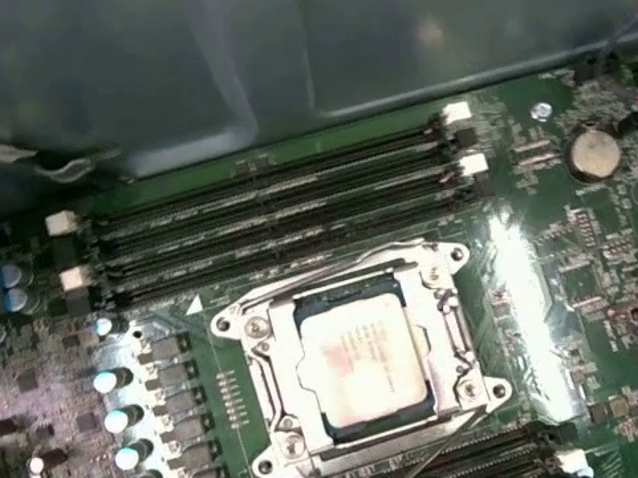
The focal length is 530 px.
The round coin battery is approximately 22 millimeters in width.
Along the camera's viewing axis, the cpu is 195 millimeters out.
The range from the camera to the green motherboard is 211 millimeters.
